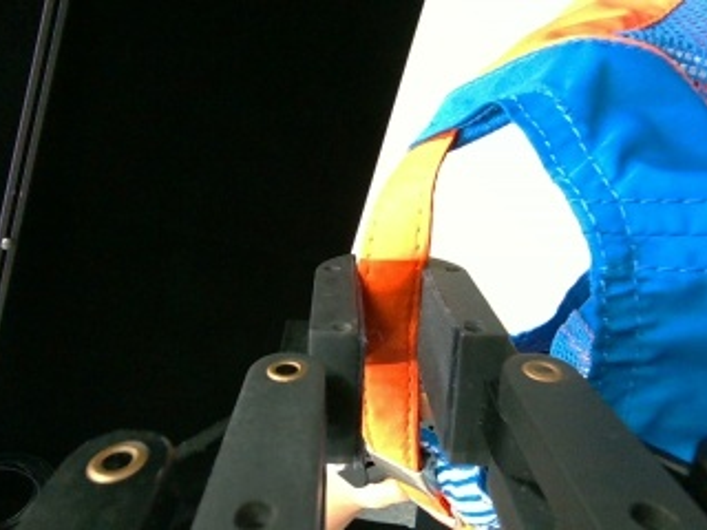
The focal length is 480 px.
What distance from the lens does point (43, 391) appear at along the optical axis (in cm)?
107.9

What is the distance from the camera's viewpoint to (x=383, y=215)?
116 mm

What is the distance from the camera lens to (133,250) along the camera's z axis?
107.5 cm

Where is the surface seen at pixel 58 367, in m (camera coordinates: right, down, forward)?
(-0.672, 0.234, 1.077)

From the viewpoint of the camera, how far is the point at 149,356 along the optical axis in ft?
3.829

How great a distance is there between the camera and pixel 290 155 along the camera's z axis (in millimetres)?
1166

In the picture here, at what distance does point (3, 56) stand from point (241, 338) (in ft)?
2.573

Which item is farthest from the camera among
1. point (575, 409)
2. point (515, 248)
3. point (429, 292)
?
point (515, 248)

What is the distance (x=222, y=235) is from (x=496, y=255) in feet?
2.750

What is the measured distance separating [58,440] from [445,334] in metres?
1.336

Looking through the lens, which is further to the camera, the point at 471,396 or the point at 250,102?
the point at 250,102

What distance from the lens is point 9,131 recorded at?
2.950 ft

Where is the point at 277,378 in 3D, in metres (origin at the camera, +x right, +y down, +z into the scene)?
(-0.011, 0.017, 0.070)

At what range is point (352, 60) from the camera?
1153 millimetres

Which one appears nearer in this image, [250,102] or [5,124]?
[5,124]

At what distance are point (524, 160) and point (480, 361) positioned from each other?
1.338 feet

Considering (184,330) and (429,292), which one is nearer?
(429,292)

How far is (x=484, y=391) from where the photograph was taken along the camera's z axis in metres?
0.079

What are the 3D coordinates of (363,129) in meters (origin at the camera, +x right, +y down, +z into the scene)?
(0.025, -0.346, 1.223)

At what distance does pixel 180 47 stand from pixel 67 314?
631mm

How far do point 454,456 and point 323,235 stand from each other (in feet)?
3.930

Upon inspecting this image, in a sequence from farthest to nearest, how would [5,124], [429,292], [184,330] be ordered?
[184,330] → [5,124] → [429,292]

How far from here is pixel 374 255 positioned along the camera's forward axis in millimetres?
115
